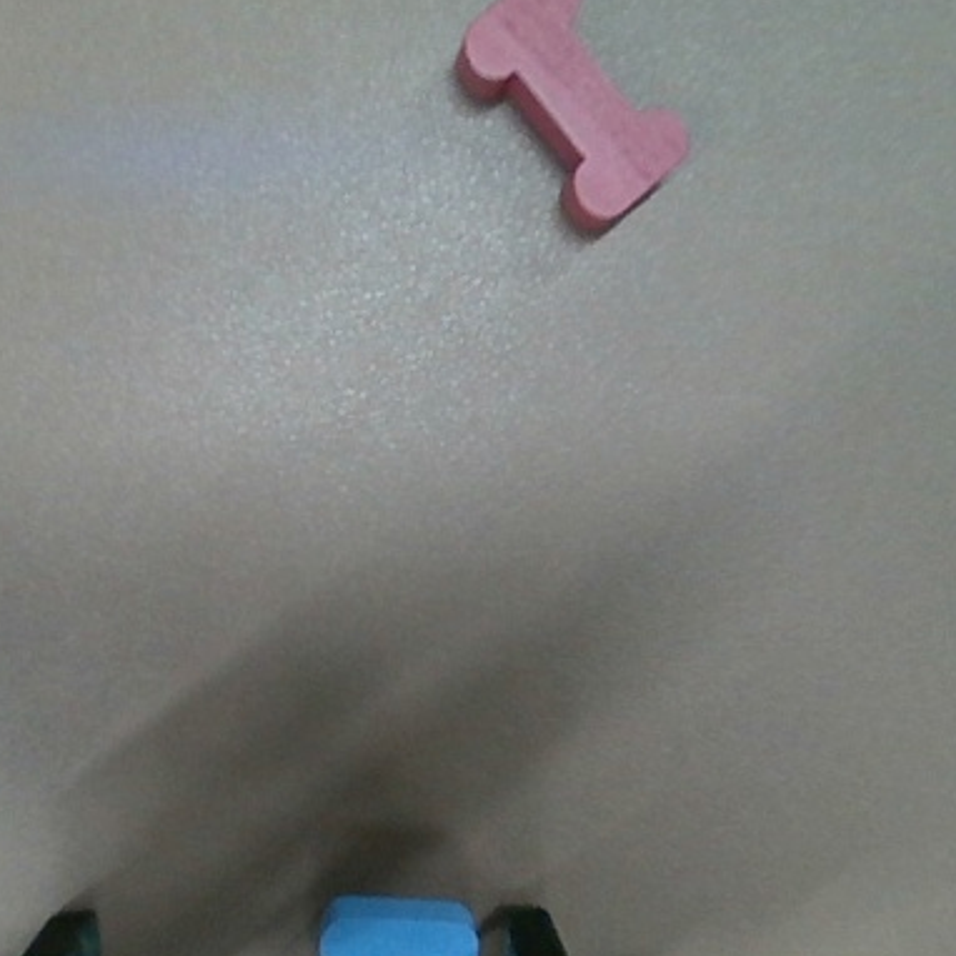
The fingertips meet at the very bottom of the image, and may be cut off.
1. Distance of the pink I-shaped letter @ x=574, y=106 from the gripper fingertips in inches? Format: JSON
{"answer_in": 5}
